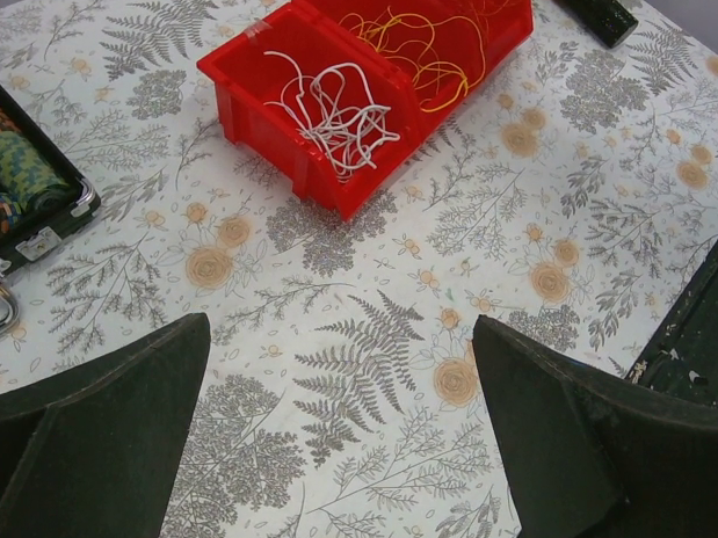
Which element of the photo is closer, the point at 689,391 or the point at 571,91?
the point at 689,391

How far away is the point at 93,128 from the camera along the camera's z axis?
0.43 metres

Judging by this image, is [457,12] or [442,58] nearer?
[457,12]

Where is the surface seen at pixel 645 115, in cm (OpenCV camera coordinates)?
(35.9, -19.2, 57.5)

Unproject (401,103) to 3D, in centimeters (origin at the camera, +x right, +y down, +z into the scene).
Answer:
(3.9, -15.3, 42.2)

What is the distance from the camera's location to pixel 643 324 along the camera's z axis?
45.6 centimetres

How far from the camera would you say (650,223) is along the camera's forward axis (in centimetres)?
50.8

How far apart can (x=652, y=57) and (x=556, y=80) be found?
0.560 feet

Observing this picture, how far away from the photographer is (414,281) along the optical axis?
1.402 feet

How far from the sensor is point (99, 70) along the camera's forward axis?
45.3 cm

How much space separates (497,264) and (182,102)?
356 mm

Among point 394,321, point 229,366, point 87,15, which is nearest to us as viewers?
point 229,366

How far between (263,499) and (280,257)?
0.648 feet

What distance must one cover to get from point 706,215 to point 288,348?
50.0 centimetres

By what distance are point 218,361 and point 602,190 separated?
1.459 ft

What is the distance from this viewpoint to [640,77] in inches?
23.71

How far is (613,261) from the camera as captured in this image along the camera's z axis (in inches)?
18.84

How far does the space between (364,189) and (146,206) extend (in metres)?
0.20

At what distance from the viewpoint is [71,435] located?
0.243 ft

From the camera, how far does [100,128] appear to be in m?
0.43

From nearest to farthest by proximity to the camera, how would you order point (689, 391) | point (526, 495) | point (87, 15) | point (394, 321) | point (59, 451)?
point (59, 451) → point (526, 495) → point (394, 321) → point (689, 391) → point (87, 15)

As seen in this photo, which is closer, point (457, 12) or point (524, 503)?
point (524, 503)

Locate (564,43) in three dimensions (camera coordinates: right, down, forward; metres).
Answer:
(0.269, -0.296, 0.600)
